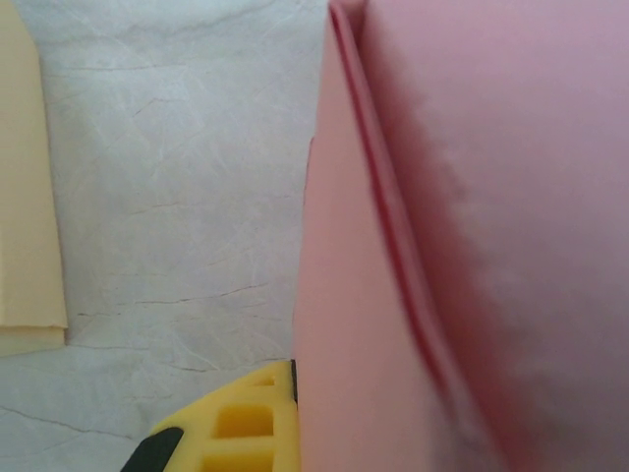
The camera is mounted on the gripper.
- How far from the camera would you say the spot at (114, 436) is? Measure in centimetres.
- Its depth is about 11.9cm.
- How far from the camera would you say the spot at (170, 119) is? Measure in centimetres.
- Its depth is about 14.5cm.
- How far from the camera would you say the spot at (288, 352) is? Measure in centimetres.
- Its depth is about 13.4cm.
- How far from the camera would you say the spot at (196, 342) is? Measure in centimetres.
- Its depth is about 13.0cm.
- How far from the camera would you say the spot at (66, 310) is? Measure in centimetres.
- Its depth is about 12.3cm.
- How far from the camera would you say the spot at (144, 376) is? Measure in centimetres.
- Its depth is about 12.4cm.
